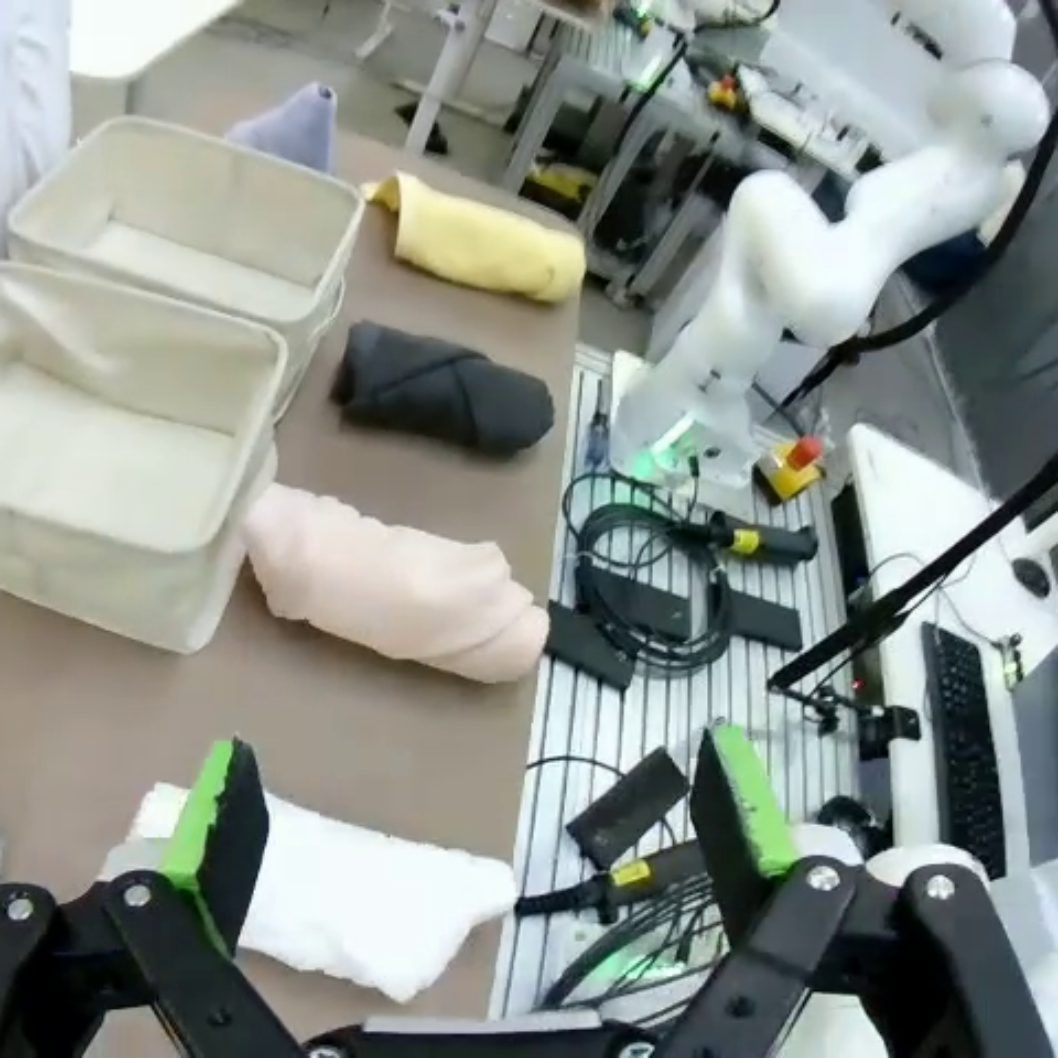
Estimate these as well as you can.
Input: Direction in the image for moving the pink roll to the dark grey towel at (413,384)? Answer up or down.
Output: up
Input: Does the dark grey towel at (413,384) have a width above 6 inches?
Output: no
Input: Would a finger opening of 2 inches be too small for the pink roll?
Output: yes
